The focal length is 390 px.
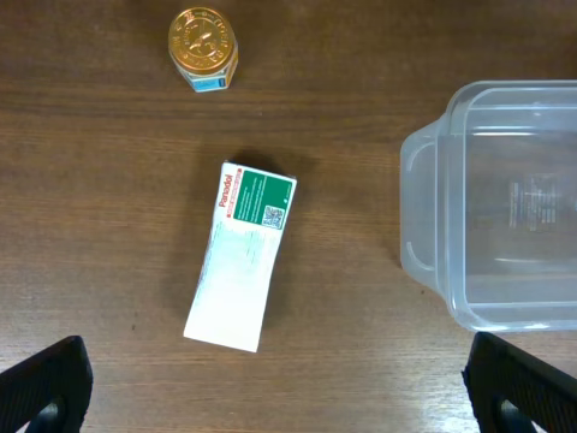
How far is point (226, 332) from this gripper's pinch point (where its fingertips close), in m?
0.191

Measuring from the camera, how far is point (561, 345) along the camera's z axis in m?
0.318

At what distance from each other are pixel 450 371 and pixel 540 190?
6.32 inches

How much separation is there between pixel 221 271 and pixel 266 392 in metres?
0.104

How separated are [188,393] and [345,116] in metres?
0.240

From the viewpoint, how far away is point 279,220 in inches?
10.34

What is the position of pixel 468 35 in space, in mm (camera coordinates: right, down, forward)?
(140, -141, 304)

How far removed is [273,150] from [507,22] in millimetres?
212

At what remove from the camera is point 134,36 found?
281 mm

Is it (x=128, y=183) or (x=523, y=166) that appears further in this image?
(x=523, y=166)

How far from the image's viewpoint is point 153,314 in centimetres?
28.5

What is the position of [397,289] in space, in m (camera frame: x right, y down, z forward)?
(0.084, 0.056, 0.303)

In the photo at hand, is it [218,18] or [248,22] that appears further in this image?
[248,22]

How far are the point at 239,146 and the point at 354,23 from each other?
12.8cm

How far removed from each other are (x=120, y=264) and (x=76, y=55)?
153mm

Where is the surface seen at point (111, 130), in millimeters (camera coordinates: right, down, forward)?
(-129, -62, 280)

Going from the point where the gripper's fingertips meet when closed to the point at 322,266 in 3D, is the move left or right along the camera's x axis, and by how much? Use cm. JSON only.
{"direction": "right", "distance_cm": 2.8}

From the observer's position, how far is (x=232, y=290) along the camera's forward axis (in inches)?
10.58

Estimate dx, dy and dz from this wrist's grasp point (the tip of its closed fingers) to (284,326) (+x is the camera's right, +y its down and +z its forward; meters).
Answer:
(-0.001, 0.049, 0.200)

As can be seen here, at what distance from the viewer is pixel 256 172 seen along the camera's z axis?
0.855 feet

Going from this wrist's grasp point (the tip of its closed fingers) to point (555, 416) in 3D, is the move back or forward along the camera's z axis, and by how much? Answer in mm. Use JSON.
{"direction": "back", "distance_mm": 29}

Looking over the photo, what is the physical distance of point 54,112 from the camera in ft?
0.906

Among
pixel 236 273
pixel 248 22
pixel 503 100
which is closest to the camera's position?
pixel 503 100

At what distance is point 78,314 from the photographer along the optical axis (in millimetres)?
280

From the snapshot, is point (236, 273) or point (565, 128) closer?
point (236, 273)

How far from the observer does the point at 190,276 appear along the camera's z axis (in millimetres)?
287

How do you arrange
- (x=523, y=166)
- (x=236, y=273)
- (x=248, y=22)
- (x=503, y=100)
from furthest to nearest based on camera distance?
(x=523, y=166) > (x=248, y=22) > (x=236, y=273) > (x=503, y=100)
